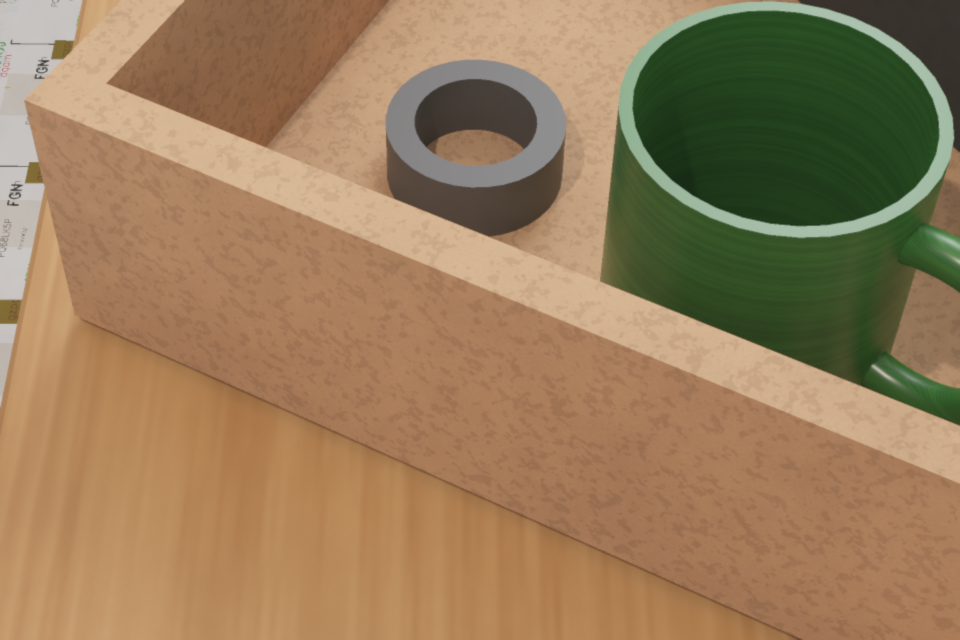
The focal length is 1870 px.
[INFO] the surface at (x=250, y=372) camera depth (cm): 44.9
[INFO] the surface at (x=128, y=154) depth (cm): 40.8
[INFO] larger camera distance the surface at (x=632, y=33) or the surface at (x=877, y=414): surface at (x=632, y=33)
[INFO] depth at the surface at (x=179, y=287) (cm): 43.7
[INFO] the surface at (x=179, y=124) distance to camera (cm): 40.8
[INFO] the surface at (x=241, y=468) distance from lens (cm): 44.5
[INFO] real distance the surface at (x=877, y=414) to the surface at (x=179, y=124) (cm): 16.2
